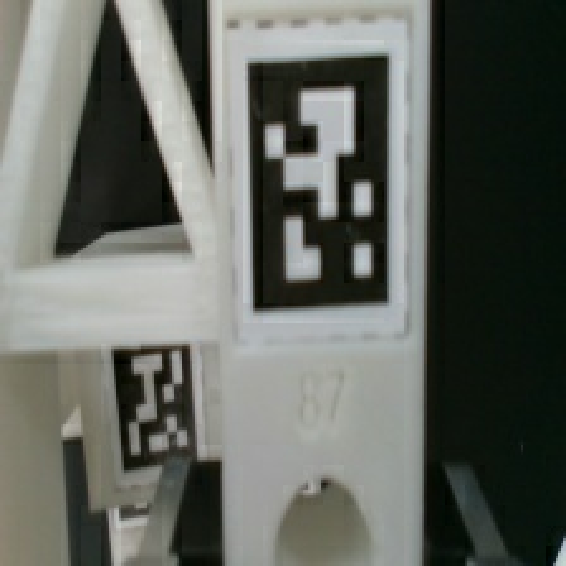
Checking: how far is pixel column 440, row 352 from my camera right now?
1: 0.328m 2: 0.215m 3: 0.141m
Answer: 2
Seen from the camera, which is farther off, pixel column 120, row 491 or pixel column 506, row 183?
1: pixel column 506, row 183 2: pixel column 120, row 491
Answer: 1
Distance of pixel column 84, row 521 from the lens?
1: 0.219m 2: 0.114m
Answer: 1
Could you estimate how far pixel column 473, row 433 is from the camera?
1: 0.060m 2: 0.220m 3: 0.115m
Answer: 2
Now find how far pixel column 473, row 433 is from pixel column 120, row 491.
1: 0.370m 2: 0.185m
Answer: 2
